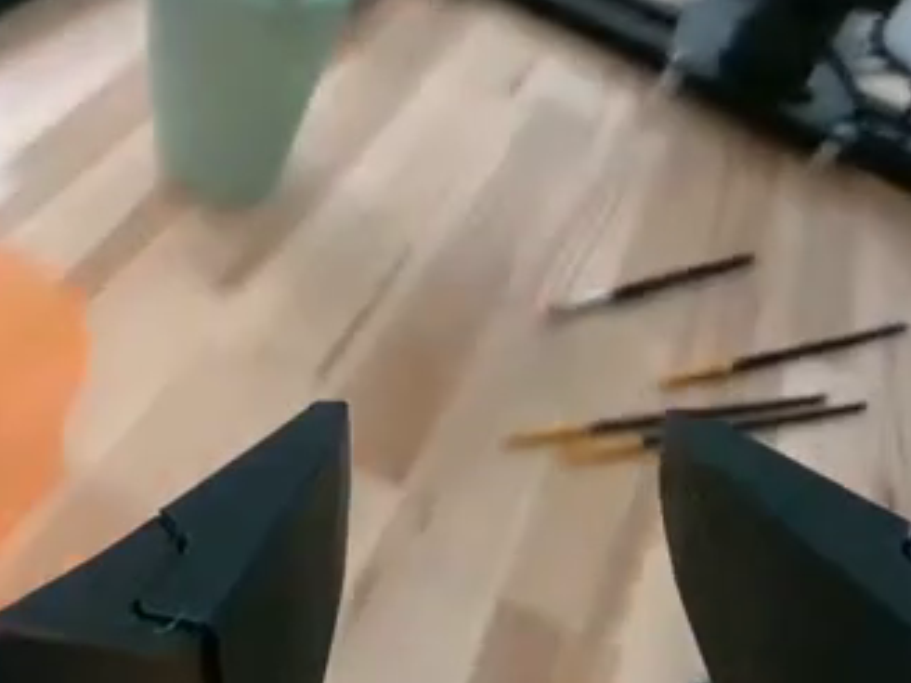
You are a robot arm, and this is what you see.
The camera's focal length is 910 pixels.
Q: Are the gripper and the pale green cup aligned to within 5cm? (yes/no)
A: no
Q: How much lateral travel brings the tool tip in line with the paintbrush at <764, 358>? In cm, please.
A: 14.4cm to the right
Q: Would the hand remain short of the paintbrush at <764, 358> following a 70cm forward move along its axis? (yes/no)
A: no
Q: What is the forward (approach-axis) distance from the jaw tips to the pale green cup? In cm, please.
A: ~23.6cm
